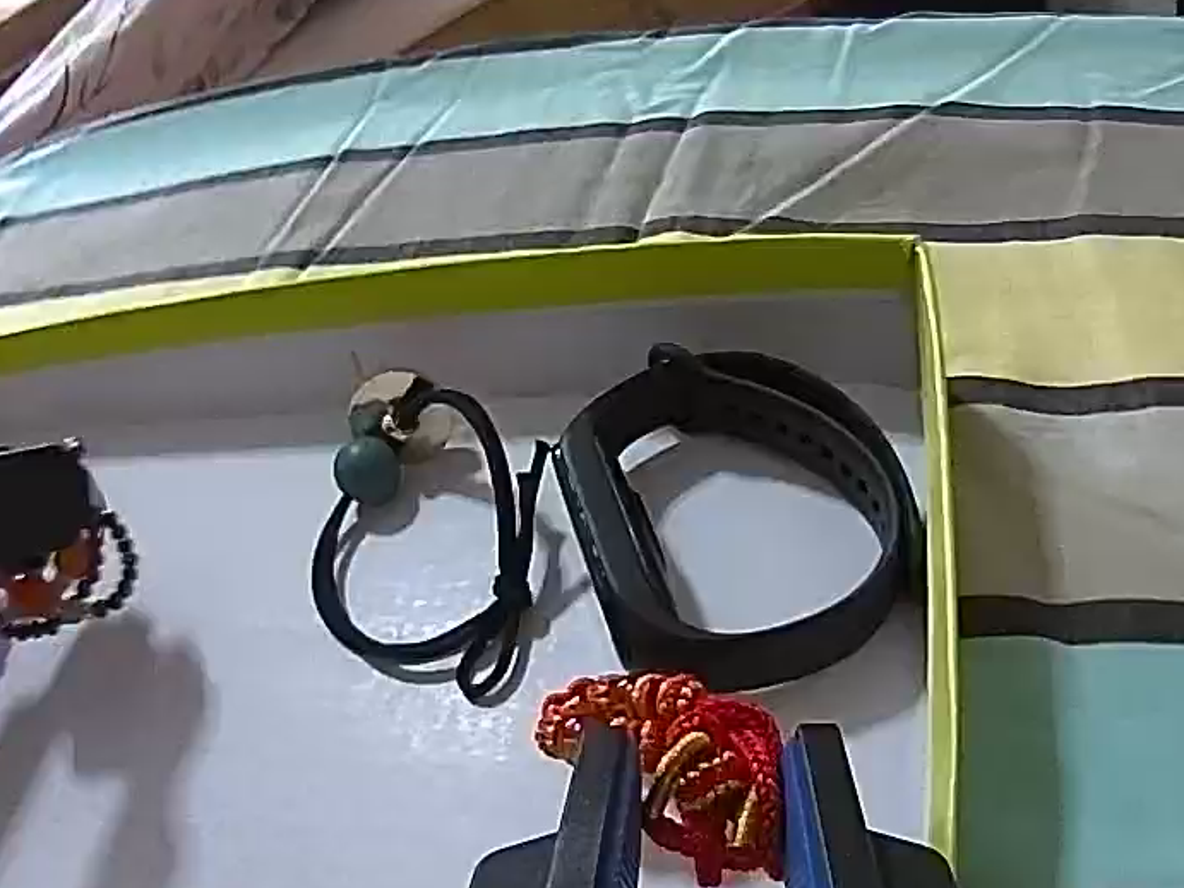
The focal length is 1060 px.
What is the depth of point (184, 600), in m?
0.196
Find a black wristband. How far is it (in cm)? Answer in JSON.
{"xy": [722, 393], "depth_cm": 18.6}
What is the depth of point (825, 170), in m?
0.254
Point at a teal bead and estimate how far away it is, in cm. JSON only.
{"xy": [369, 470], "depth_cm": 19.8}
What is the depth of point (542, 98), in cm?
30.5
